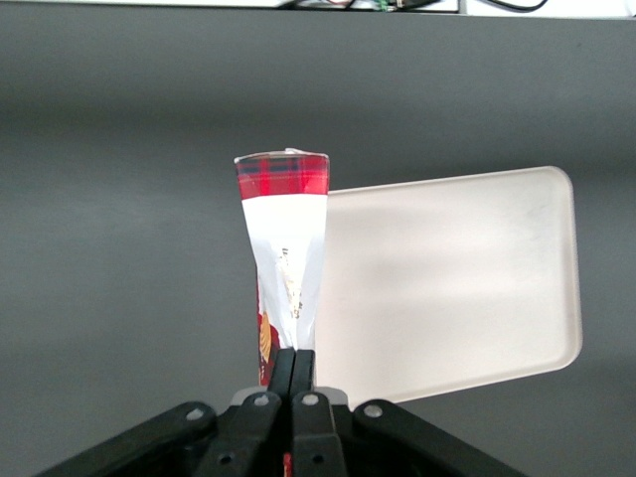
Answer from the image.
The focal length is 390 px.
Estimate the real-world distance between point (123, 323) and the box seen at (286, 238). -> 34.6 cm.
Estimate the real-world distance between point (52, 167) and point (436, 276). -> 45.0 cm.
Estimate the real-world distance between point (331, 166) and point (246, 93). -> 12.5 cm.
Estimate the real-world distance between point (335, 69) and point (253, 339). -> 32.8 cm.
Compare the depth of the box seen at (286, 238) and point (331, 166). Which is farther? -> Point (331, 166).
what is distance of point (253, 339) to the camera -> 44.7 cm.
